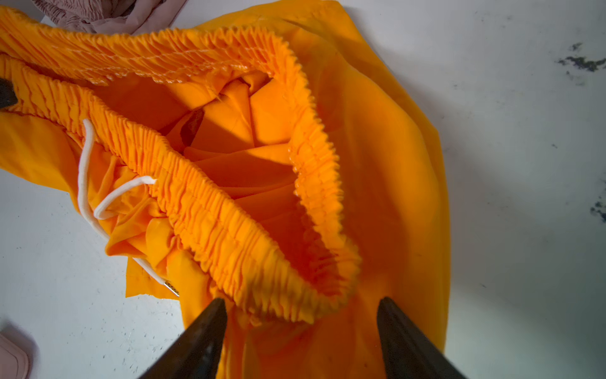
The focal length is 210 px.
Question: quick one: in the image, would the white drawstring at pixel <99, 215> go down or up to get to the orange cloth at pixel <230, 108>?
[A] down
[B] up
Answer: B

Question: Direction check: does moving the white drawstring at pixel <99, 215> to the orange cloth at pixel <230, 108> mean going left or right in the image?
[A] left
[B] right
Answer: B

Question: Along the gripper's pointing axis, does a displacement of 20 cm bring the fingertips beyond the plane level with the orange cloth at pixel <230, 108>?
[A] No
[B] Yes
Answer: B

